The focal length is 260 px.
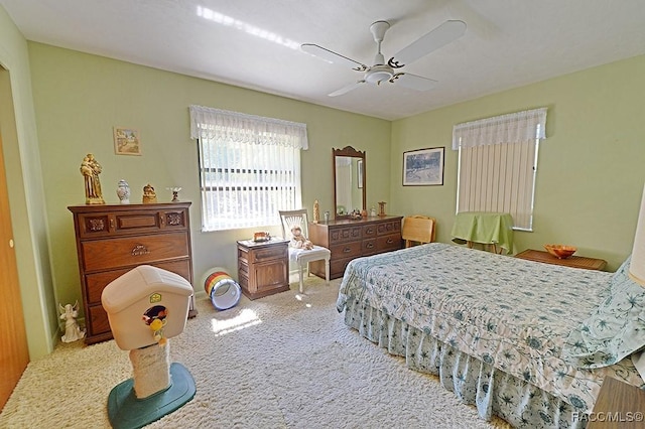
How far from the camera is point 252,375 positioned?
1.92 m

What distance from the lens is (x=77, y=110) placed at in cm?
249

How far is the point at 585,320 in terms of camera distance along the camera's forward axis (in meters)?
1.38

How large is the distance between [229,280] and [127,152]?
1.72 meters

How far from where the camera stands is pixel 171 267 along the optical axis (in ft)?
8.49

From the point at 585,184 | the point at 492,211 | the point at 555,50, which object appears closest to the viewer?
the point at 555,50

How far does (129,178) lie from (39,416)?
201cm

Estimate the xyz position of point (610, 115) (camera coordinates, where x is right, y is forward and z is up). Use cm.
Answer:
(306, 280, 106)

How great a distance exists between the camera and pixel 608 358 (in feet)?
3.66

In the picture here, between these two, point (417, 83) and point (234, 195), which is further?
point (234, 195)

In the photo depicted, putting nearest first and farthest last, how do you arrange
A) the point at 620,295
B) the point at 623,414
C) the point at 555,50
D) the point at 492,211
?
1. the point at 623,414
2. the point at 620,295
3. the point at 555,50
4. the point at 492,211

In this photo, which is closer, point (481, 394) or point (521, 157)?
point (481, 394)

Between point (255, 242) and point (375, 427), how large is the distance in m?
2.31

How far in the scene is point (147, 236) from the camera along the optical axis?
8.07 ft

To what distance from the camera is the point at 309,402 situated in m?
1.68

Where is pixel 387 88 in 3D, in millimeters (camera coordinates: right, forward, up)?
(848, 3436, 1651)

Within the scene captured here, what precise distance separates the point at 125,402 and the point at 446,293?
2179mm

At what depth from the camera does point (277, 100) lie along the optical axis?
3670 millimetres

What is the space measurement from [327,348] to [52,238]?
107 inches

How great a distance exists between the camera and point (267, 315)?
110 inches

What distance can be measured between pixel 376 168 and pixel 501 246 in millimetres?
2356

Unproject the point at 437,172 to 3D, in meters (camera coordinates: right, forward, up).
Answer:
(1.93, 4.40, 0.70)

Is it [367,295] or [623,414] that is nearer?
[623,414]
